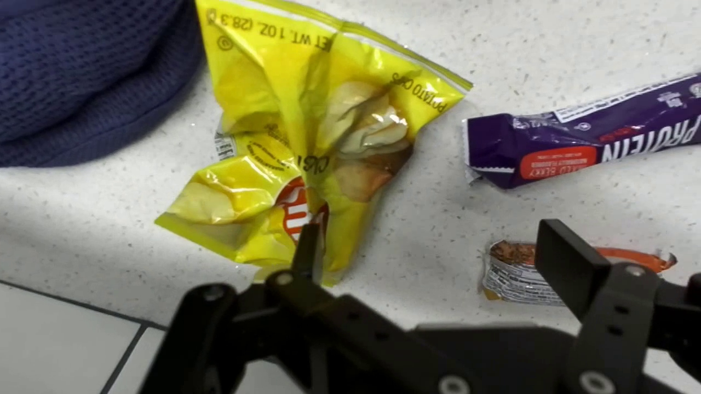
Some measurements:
For the chip bag at <350, 125> and the orange-and-silver wrapped bar at <521, 276>, whose distance to the camera is larger?

The farther one is the orange-and-silver wrapped bar.

At what distance from the camera does the purple protein bar at <592, 137> appear? No need to be exact.

Approximately 21 centimetres.

Find the depth of the point at <34, 188>. No need to be exact.

Depth: 25 centimetres.

Give me the direct distance from the purple protein bar at <592, 137> to the chip bag at <350, 125>. No need to be exact.

Somewhere around 13 centimetres.

Work out how far the point at <350, 57> is from the camera's viewpoint. No need to be exact.

I'd say 18 centimetres.

Please compute the straight-line distance between the point at <416, 218> and the orange-and-silver wrapped bar at <521, 276>. No need to be exact.

About 8 centimetres.

How much distance separates the camera from the point at <274, 216>? No need to be exact.

22 centimetres.

